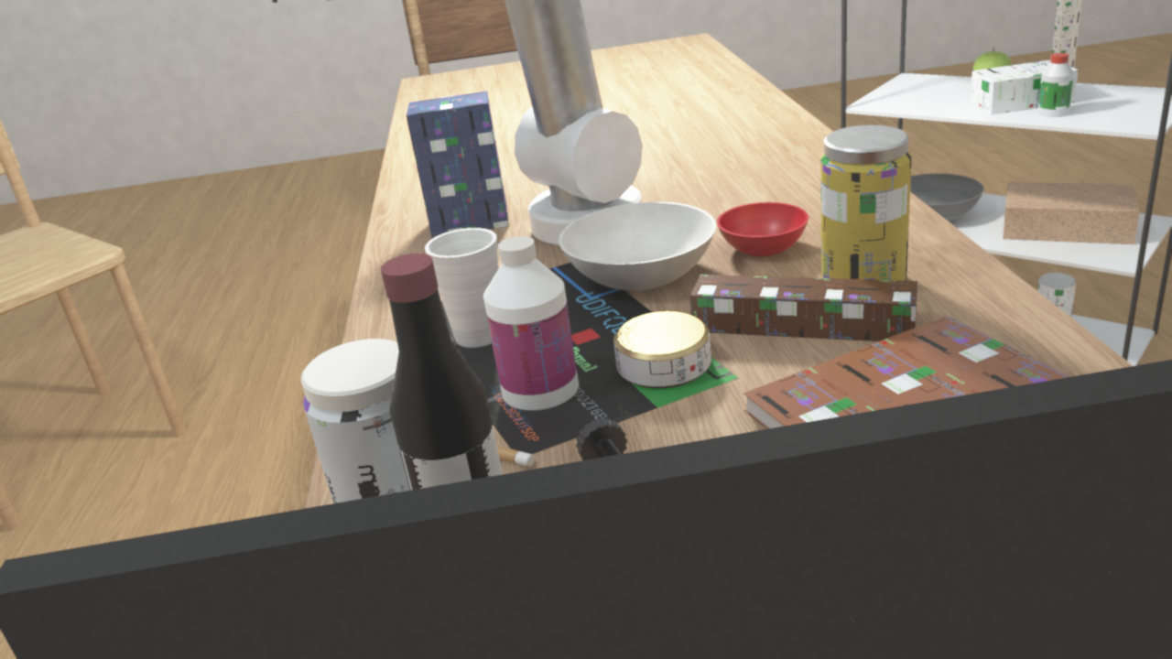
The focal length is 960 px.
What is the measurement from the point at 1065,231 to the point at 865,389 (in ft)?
4.58

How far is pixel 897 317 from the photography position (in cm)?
84.0

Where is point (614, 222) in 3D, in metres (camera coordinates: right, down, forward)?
(0.033, -0.121, 1.086)

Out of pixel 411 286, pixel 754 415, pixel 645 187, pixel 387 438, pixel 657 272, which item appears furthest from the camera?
pixel 645 187

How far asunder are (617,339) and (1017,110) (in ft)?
4.48

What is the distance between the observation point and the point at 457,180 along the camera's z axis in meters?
1.18

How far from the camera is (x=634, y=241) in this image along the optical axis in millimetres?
1084

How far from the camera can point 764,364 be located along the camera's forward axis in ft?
2.78

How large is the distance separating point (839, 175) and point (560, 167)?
33.7 cm

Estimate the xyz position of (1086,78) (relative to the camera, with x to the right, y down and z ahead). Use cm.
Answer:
(197.5, -99.2, 378.0)

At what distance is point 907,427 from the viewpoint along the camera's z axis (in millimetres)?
364

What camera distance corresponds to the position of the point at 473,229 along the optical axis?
0.94 meters

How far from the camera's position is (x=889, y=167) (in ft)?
2.84

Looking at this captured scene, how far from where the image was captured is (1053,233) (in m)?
1.93

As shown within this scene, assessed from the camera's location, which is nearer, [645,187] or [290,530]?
[290,530]

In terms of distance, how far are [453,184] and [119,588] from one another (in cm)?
87.9

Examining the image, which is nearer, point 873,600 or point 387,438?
point 873,600
